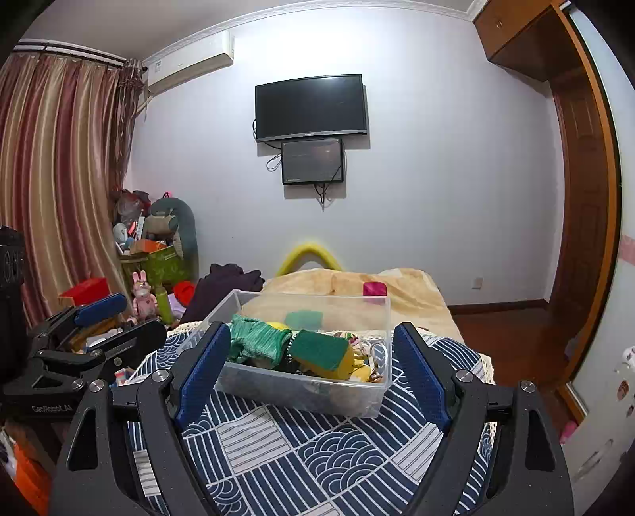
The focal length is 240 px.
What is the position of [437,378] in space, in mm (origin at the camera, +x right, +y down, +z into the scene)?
(46, 42, 74)

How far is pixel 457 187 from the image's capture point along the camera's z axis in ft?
4.595

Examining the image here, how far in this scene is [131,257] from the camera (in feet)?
4.637

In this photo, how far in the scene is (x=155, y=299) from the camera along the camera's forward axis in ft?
3.447

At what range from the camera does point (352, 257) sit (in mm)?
1681

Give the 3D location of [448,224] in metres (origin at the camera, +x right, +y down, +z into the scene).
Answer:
(0.948, -0.275, 1.489)

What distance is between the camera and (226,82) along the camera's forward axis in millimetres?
1413

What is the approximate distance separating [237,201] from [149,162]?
99.7cm

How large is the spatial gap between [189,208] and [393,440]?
191.2 centimetres

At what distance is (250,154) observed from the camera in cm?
157.1

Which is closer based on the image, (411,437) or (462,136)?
(411,437)

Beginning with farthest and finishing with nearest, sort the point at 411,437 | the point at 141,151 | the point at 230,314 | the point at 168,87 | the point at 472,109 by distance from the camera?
1. the point at 141,151
2. the point at 168,87
3. the point at 472,109
4. the point at 230,314
5. the point at 411,437

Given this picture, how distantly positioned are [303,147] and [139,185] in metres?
1.572

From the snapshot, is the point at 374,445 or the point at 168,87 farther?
the point at 168,87

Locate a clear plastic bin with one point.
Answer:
(305, 392)

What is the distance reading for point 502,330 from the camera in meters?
1.364

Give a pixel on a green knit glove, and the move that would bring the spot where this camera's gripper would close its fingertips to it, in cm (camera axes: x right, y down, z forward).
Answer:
[258, 339], offset (-5.9, 4.7, 13.3)

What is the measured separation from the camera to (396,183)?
1475 millimetres

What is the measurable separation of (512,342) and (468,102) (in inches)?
67.87
